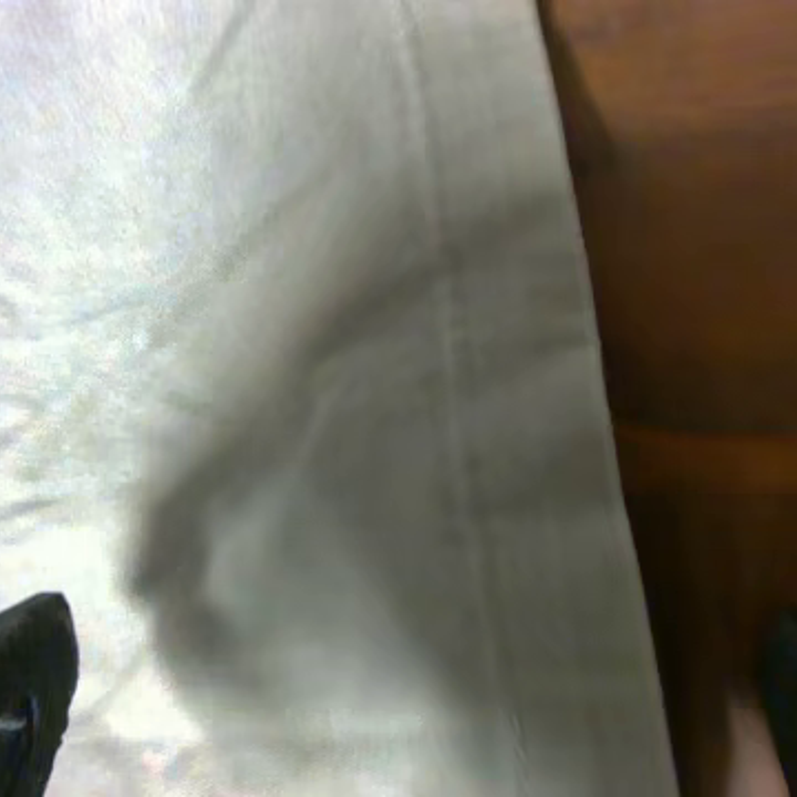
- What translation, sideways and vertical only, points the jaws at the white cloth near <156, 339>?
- 46 millimeters to the left and 28 millimeters up
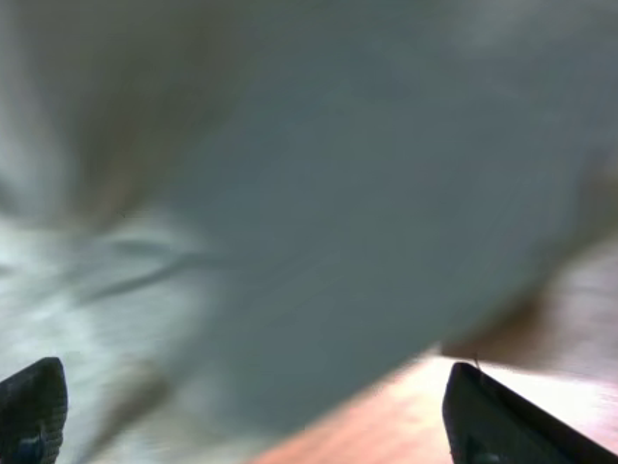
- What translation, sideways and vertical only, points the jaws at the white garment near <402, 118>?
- 29 millimeters to the right and 54 millimeters up
